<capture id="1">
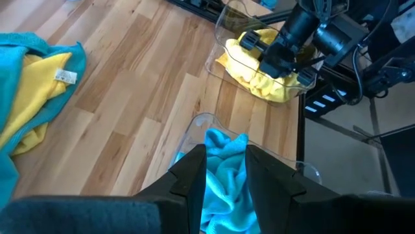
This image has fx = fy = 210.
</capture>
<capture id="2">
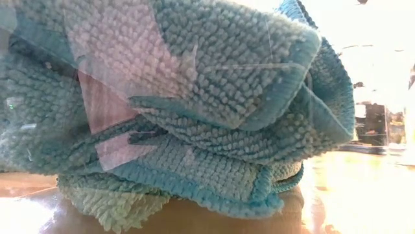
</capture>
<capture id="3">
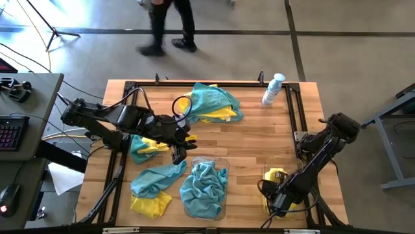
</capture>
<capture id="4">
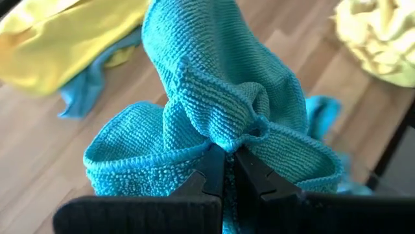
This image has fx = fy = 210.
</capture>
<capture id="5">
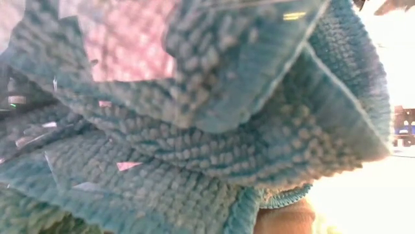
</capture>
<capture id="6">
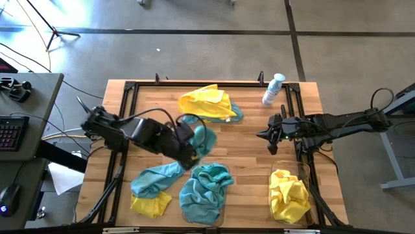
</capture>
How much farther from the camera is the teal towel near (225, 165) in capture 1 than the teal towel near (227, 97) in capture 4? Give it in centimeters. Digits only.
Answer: 24.7
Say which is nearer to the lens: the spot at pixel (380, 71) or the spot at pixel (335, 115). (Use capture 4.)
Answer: spot at pixel (335, 115)
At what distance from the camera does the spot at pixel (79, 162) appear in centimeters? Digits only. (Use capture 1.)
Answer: 35.5
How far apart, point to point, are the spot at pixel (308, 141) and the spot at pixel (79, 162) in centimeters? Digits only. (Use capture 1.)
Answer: 163.0
